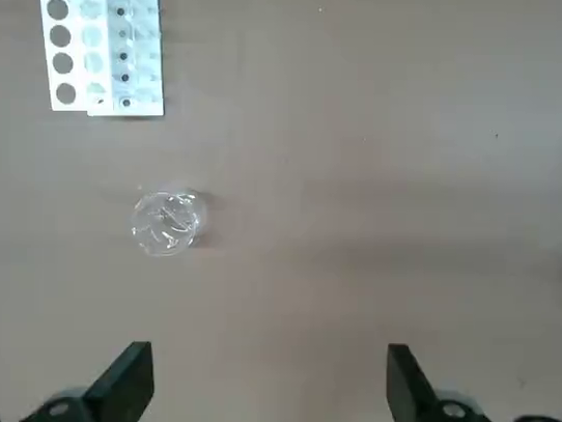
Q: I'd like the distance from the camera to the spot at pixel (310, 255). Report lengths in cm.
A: 58.9 centimetres or so.
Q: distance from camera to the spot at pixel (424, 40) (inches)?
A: The camera is 21.4 inches from the spot at pixel (424, 40).
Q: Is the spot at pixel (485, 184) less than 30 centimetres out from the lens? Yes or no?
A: no
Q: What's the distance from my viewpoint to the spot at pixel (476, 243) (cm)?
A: 58.6 centimetres, roughly.
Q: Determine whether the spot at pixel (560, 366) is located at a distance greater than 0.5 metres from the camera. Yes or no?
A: yes
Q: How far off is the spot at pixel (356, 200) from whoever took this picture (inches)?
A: Maybe 22.7 inches.
